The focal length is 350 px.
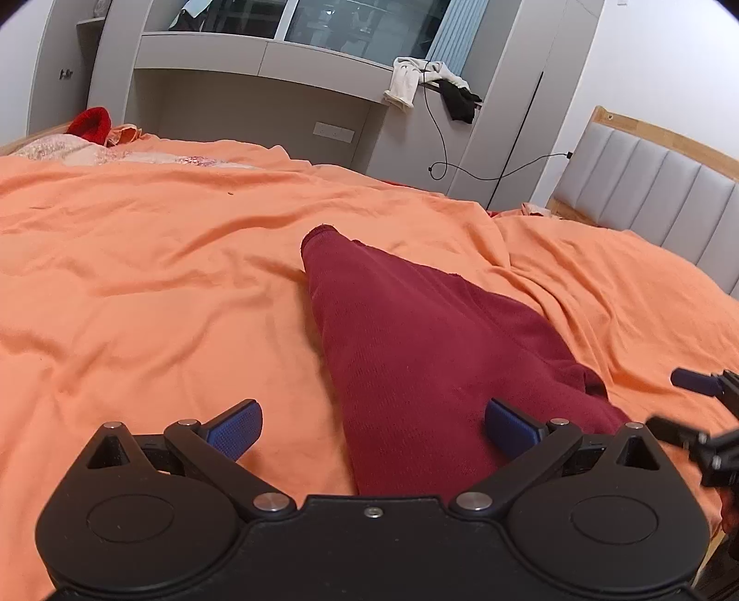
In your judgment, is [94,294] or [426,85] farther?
[426,85]

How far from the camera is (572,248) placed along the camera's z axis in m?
0.547

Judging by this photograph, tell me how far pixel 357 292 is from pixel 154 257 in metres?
0.197

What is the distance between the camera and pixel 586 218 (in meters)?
1.196

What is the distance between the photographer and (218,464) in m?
0.073

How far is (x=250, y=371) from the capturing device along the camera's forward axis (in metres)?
0.204

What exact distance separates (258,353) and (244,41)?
170.7 cm

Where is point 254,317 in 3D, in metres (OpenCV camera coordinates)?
(-0.092, -0.002, 0.247)

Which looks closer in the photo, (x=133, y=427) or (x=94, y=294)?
(x=133, y=427)

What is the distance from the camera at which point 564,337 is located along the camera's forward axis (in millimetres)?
378

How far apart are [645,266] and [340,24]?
245.0 centimetres

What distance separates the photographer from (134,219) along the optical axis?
0.988 feet

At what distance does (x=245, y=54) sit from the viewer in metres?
1.178

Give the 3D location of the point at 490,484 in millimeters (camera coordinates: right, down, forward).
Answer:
(25, 36, 68)

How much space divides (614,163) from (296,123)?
1.791 m

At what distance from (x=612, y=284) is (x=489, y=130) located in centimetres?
150.9

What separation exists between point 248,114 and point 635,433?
7.614ft

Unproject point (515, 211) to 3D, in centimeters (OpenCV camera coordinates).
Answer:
(55.0, -43.8, 126.5)

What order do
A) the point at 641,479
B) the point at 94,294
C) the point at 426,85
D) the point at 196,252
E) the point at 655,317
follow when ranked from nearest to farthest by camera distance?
the point at 641,479 < the point at 94,294 < the point at 196,252 < the point at 655,317 < the point at 426,85

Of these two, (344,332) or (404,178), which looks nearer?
(344,332)

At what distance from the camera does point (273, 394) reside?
197mm

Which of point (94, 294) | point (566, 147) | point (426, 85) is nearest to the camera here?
point (94, 294)

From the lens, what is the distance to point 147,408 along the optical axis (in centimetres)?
14.7
